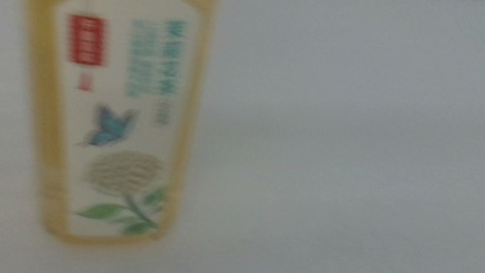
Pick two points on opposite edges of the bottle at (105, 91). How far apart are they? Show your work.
Actual size ≈ 5.6 cm
Edges: (32, 91), (198, 91)
Size in the image = 198 − 32 = 166 px
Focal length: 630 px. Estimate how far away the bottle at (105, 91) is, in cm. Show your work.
Distance = focal length × actual size ÷ size in the image = 630 × 5.6 ÷ 166 = 21.3 cm
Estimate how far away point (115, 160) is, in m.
0.227
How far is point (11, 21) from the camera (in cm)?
36.8
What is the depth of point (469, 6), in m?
0.487
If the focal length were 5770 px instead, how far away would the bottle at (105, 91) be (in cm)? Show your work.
Distance = focal length × actual size ÷ size in the image = 5770 × 5.6 ÷ 166 = 194.7 cm
